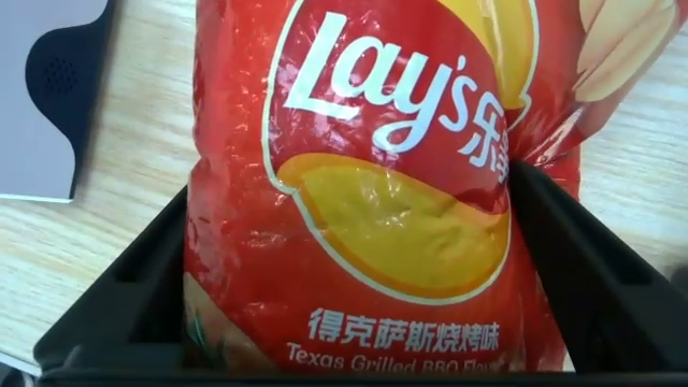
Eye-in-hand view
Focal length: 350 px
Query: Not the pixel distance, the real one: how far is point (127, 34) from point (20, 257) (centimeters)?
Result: 11.6
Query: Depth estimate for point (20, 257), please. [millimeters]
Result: 164
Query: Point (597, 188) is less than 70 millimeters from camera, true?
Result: no
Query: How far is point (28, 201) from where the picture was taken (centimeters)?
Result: 15.8
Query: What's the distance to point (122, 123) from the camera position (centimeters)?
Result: 14.6
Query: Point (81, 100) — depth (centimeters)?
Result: 14.4
